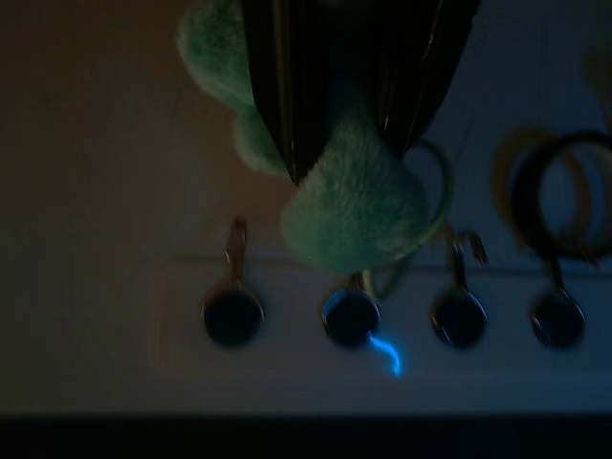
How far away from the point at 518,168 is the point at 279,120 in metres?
0.129

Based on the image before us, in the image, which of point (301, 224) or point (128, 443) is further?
point (128, 443)

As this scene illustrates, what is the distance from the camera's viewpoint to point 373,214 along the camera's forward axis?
0.081m

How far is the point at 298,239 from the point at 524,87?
13.4cm

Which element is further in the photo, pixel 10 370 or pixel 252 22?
pixel 10 370

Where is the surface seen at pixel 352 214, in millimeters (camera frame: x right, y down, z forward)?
(10, -5, 81)

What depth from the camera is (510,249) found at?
16.3cm

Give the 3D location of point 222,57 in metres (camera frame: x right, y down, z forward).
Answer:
(-0.019, -0.040, 0.085)

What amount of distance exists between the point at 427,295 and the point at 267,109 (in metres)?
0.115

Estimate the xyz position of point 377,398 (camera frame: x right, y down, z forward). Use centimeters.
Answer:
(3.1, 7.0, 16.3)

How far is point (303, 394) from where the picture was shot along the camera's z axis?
0.522ft

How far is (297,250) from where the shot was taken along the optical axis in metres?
0.096

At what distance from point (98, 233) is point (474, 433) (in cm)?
18.3

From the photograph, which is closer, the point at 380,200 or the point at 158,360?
the point at 380,200

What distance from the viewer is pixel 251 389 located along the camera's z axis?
0.156 meters

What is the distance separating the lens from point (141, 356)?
5.96 inches

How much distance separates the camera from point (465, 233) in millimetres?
160

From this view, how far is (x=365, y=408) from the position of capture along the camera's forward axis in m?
0.162

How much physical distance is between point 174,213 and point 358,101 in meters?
0.099

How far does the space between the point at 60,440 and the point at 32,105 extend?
132mm

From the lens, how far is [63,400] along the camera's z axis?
149mm
